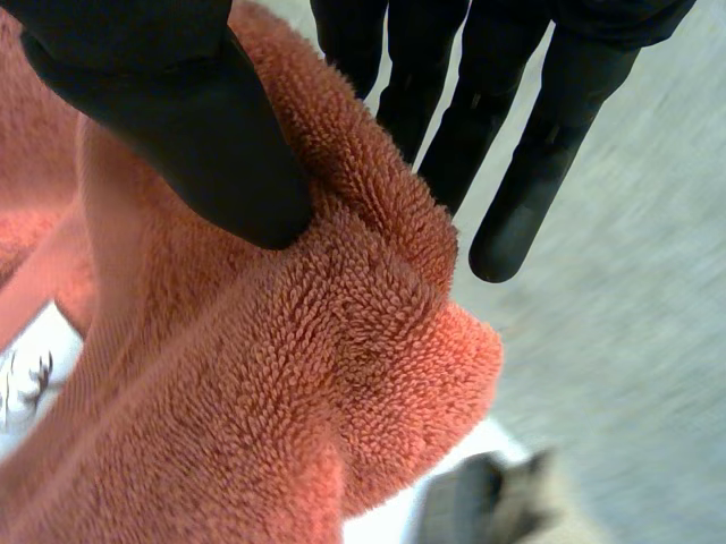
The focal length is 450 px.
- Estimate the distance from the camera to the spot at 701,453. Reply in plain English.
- The z-distance from the camera to the spot at 701,453 is 22.7 in.
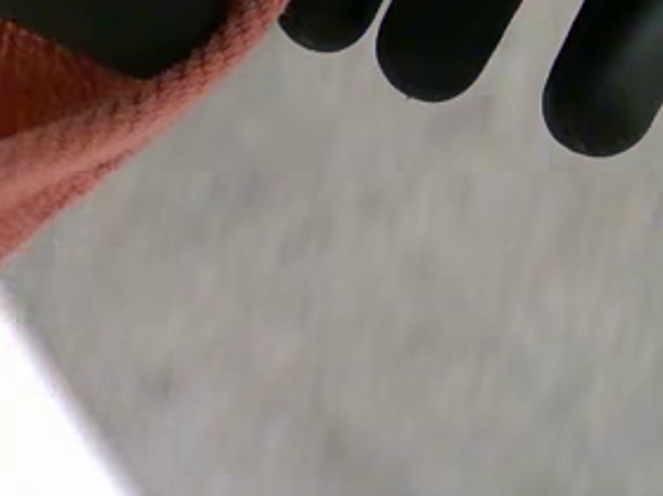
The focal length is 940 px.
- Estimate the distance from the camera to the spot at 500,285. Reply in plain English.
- The z-distance from the camera to the spot at 500,285 is 26.9 in.
